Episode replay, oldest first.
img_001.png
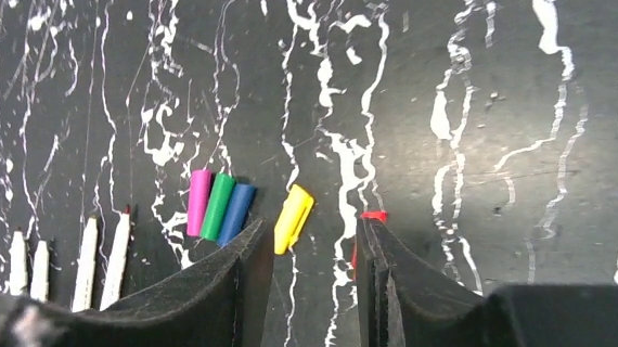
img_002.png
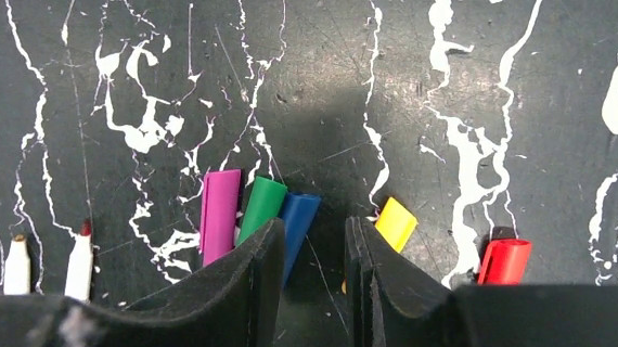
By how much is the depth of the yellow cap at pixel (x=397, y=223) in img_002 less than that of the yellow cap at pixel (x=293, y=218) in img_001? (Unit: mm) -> 92 mm
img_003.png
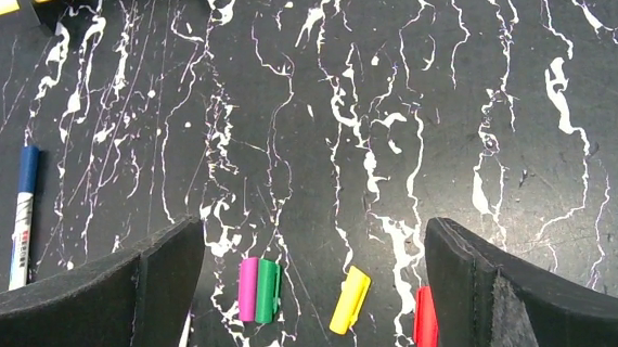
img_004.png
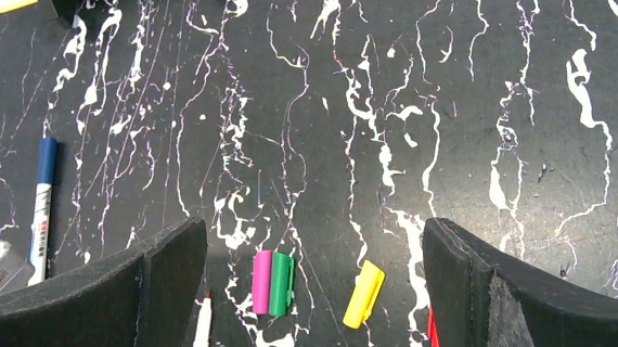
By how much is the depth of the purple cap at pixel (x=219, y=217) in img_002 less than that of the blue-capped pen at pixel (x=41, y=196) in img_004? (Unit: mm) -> 195 mm
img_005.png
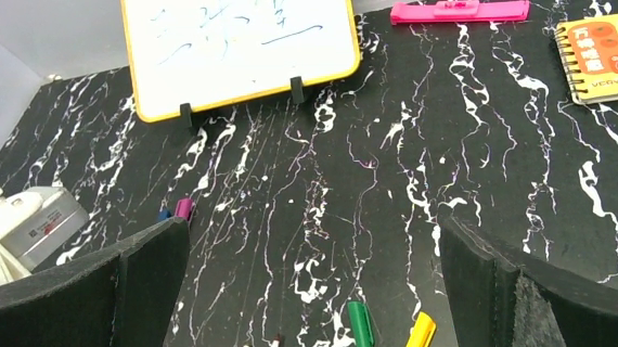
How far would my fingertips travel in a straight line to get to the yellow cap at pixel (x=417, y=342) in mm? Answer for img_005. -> 206 mm
